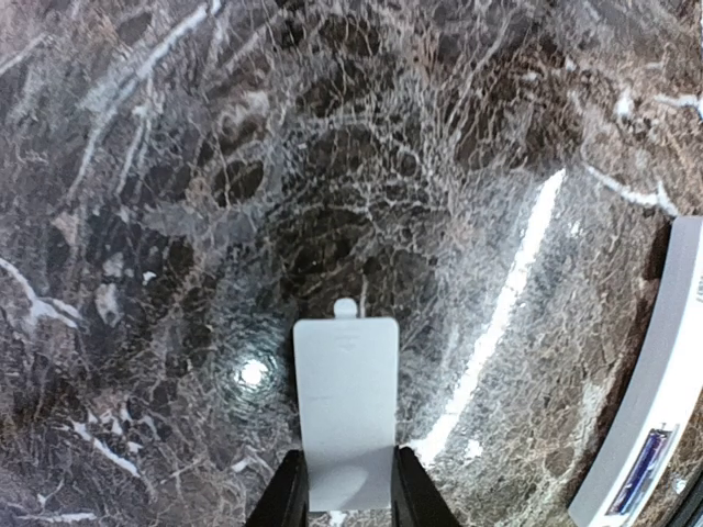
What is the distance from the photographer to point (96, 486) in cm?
13.5

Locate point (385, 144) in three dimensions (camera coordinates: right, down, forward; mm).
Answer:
(14, -40, 121)

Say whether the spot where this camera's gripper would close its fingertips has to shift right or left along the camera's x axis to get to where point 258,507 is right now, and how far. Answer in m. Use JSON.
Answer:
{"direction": "left", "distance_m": 0.019}

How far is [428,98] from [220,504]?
0.181m

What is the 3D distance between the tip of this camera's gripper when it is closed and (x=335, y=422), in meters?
0.016

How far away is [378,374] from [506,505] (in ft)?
0.377

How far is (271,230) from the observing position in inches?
4.87

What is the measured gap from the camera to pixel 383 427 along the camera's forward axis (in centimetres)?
8.9

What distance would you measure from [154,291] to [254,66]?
0.089 metres

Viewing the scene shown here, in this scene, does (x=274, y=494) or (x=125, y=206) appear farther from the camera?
(x=125, y=206)

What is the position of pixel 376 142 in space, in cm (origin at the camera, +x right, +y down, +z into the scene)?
(1.1, -4.1, 12.1)

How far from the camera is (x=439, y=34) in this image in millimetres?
117

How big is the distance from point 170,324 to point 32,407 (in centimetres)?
10.1

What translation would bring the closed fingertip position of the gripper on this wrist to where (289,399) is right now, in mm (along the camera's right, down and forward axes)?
(-21, -6, 37)

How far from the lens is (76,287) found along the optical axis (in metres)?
0.126

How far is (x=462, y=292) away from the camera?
0.125m

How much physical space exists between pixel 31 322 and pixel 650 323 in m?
0.271

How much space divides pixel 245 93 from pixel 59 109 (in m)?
0.086

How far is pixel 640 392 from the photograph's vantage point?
0.378 feet

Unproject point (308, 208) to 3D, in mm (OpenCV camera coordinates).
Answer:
(-11, -19, 123)

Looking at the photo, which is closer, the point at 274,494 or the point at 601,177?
the point at 274,494

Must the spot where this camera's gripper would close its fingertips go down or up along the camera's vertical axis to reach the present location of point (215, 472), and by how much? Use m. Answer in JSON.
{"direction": "down", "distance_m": 0.031}

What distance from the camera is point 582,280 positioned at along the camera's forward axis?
0.410 ft

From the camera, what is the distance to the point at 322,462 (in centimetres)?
9.1

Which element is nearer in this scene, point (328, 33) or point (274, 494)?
point (274, 494)
